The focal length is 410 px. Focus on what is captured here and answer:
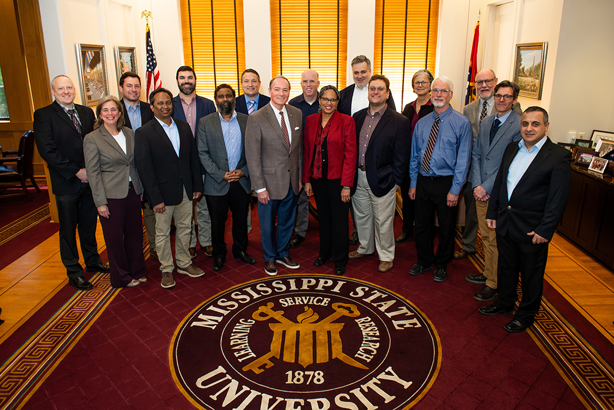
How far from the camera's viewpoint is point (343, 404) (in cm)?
275

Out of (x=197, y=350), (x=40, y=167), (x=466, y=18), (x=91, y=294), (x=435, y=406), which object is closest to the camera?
(x=435, y=406)

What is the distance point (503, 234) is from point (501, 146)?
89 centimetres

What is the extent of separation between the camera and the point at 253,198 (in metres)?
7.05

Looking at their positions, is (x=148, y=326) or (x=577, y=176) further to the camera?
(x=577, y=176)

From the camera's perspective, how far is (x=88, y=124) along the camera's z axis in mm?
4438

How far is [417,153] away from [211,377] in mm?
2978

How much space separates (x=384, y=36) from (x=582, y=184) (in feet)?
14.5

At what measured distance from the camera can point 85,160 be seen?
3926 mm

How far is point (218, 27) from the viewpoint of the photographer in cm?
775

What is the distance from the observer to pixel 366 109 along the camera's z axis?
451 cm

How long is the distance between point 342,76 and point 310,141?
13.1 feet

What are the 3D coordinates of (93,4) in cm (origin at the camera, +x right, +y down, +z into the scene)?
(-336, -316, 643)

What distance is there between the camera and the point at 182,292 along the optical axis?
4.24 m

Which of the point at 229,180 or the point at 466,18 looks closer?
the point at 229,180

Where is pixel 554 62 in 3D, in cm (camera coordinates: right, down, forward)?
(338, -195, 557)

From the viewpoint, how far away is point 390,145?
4.30m

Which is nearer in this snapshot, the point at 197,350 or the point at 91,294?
the point at 197,350

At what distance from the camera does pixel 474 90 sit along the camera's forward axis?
7191 mm

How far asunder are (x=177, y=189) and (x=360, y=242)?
2224 mm

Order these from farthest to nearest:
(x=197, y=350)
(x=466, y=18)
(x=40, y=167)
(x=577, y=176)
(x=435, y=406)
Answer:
1. (x=40, y=167)
2. (x=466, y=18)
3. (x=577, y=176)
4. (x=197, y=350)
5. (x=435, y=406)

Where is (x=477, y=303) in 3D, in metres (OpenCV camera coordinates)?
(1.68, 0.97, 4.01)

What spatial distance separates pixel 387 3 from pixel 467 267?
5.31 metres
